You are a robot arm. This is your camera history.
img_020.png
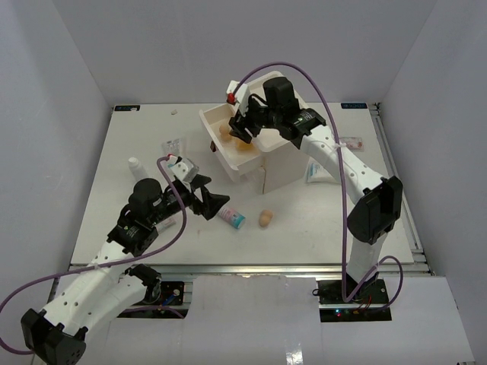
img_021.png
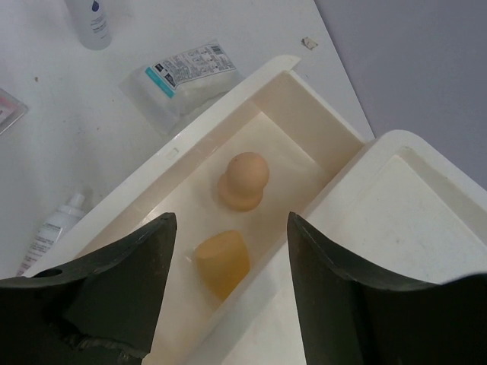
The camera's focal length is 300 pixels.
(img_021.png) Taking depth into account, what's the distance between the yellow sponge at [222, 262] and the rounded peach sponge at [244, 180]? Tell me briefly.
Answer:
approx 68 millimeters
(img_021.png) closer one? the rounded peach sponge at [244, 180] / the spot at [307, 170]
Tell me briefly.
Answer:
Should be the rounded peach sponge at [244, 180].
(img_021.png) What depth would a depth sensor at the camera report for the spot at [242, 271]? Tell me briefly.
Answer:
Estimated at 227 millimeters.
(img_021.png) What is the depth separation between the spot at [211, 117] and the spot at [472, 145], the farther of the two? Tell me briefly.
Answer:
173 millimeters, approximately.
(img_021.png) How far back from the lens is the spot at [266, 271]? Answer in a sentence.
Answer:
The depth is 173 millimeters.
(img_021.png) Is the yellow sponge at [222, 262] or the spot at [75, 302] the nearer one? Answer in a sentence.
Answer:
The spot at [75, 302] sits closer.
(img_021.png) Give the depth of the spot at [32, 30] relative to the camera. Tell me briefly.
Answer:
418 millimeters from the camera.
